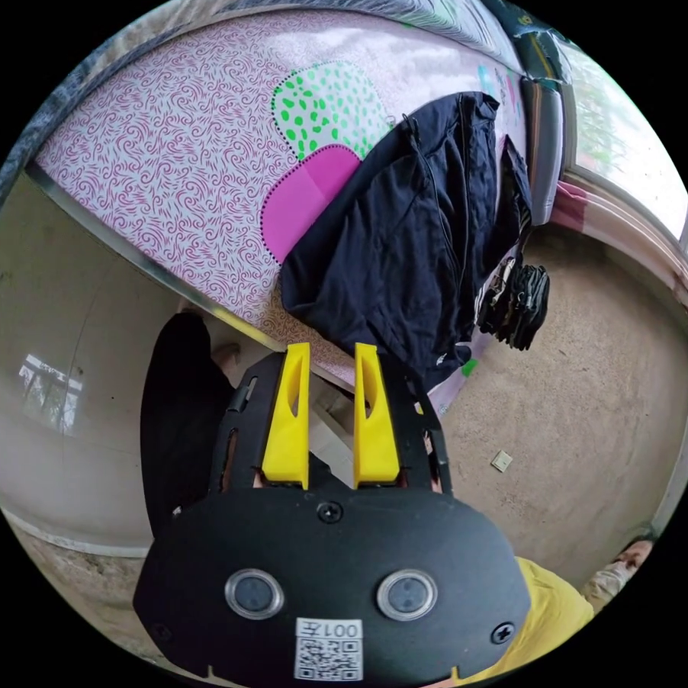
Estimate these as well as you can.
**Tell me how far into the scene the spot at [482, 265] sits, measured from the camera.
[A] 40.1 centimeters [B] 96.0 centimeters [C] 62.1 centimeters**
C

**Camera distance of the spot at [528, 282]?
[A] 323.6 centimeters [B] 83.2 centimeters [C] 164.1 centimeters [D] 42.2 centimeters**
B

**Distance, the spot at [482, 265] to the spot at [528, 282]?
[A] 52.0 centimeters [B] 36.5 centimeters**
A

**please estimate depth for the spot at [499, 454]
[A] 36.0 centimeters [B] 61.4 centimeters [C] 105.0 centimeters**
C

**How far back from the lens is the spot at [508, 416]?
[A] 26.2 centimeters [B] 53.8 centimeters [C] 110.7 centimeters**
C

**I'd like the distance from the camera to the spot at [524, 393].
[A] 109.9 centimeters [B] 52.8 centimeters [C] 228.9 centimeters**
A

